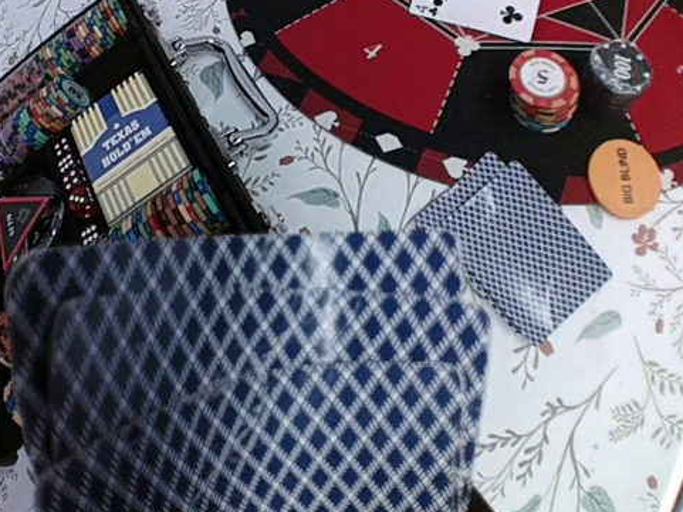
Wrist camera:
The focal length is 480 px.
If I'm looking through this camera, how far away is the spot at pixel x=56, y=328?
0.046 m
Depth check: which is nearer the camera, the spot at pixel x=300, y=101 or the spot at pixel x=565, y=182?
The spot at pixel x=565, y=182
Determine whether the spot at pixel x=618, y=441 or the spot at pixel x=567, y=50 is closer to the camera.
The spot at pixel x=618, y=441
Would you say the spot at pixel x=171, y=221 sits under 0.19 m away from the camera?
No
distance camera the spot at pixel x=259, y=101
0.290 m
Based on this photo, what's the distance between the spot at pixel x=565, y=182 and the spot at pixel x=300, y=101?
0.170 m
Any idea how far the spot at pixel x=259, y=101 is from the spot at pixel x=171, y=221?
0.100 m
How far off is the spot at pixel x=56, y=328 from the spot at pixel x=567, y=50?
0.323 m
